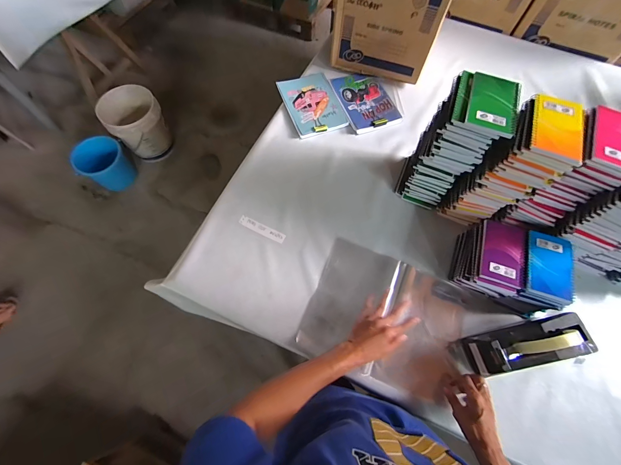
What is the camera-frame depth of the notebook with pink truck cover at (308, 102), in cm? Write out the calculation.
Edge pixels: (300, 77), (324, 132)
True span across the line of sight ~ 17.8 cm
Apparent span = sqrt((324 - 300)**2 + (132 - 77)**2) = 60 px
Focal length ~ 280 px
Depth = focal length * true span / apparent span = 280 * 17.8 / 60 = 83.1 cm
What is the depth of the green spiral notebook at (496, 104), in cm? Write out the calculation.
Edge pixels: (501, 77), (490, 133)
True span across the line of sight ~ 10.1 cm
Apparent span = sqrt((501 - 490)**2 + (133 - 77)**2) = 57 px
Depth = focal length * true span / apparent span = 280 * 10.1 / 57 = 49.6 cm
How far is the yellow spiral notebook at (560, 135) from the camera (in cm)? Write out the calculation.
Edge pixels: (536, 95), (580, 164)
True span across the line of sight ~ 14.0 cm
Apparent span = sqrt((580 - 536)**2 + (164 - 95)**2) = 82 px
Depth = focal length * true span / apparent span = 280 * 14.0 / 82 = 47.8 cm
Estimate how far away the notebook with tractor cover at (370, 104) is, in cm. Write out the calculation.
Edge pixels: (353, 74), (379, 128)
True span across the line of sight ~ 18.1 cm
Apparent span = sqrt((379 - 353)**2 + (128 - 74)**2) = 60 px
Depth = focal length * true span / apparent span = 280 * 18.1 / 60 = 84.5 cm
